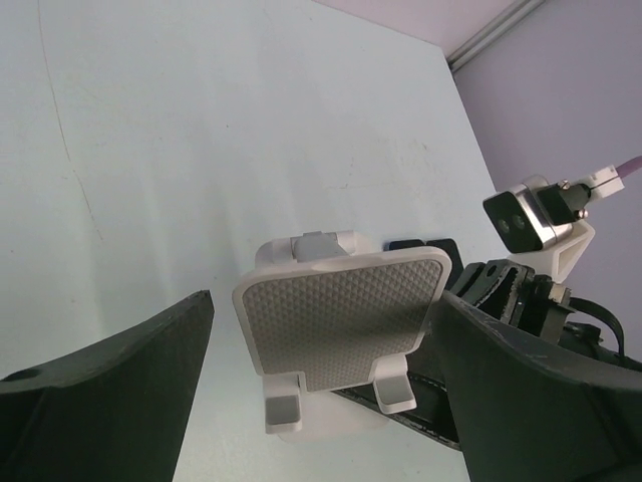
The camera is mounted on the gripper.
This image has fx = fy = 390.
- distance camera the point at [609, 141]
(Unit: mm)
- 647 mm.
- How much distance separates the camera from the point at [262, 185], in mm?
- 432 mm.
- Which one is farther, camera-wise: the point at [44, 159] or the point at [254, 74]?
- The point at [254, 74].
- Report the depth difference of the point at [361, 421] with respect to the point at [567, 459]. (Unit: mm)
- 150 mm.
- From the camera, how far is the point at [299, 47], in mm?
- 542 mm.
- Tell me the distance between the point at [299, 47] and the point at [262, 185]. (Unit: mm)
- 238 mm.
